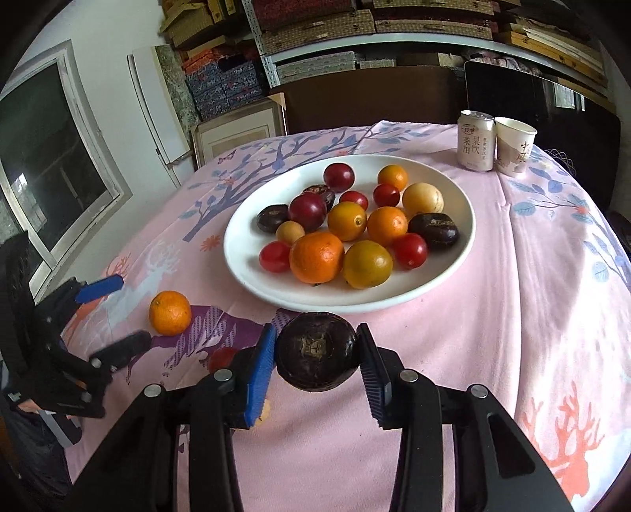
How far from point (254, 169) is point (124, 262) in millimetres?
315

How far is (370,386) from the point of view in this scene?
85 mm

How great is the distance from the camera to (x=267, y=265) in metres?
0.213

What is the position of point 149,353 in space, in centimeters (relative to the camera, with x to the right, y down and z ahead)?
(-17.9, 9.1, 20.3)

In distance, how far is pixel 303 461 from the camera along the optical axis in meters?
0.119

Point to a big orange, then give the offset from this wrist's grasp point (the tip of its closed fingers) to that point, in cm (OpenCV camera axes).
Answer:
[316,257], offset (-0.1, -4.5, 5.2)

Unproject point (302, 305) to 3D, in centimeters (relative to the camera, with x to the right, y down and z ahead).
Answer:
(-1.0, 2.4, 16.0)

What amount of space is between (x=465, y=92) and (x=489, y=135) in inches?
31.83

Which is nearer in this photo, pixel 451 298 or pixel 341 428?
pixel 341 428

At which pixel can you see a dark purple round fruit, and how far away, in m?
(316,357), 0.101 m

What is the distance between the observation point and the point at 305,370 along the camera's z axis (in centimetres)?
9.9

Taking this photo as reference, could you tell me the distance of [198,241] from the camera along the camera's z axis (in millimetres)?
322

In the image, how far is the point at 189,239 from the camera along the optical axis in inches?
13.08

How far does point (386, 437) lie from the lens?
120 millimetres

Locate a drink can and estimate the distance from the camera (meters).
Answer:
(476, 141), 0.261 meters

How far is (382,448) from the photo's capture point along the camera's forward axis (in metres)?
0.115

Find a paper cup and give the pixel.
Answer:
(514, 147)

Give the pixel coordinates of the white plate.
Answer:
[420, 277]

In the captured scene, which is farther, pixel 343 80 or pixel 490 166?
pixel 343 80

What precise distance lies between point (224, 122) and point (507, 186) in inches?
53.98

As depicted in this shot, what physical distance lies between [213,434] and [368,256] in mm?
149

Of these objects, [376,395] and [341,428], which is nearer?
[376,395]
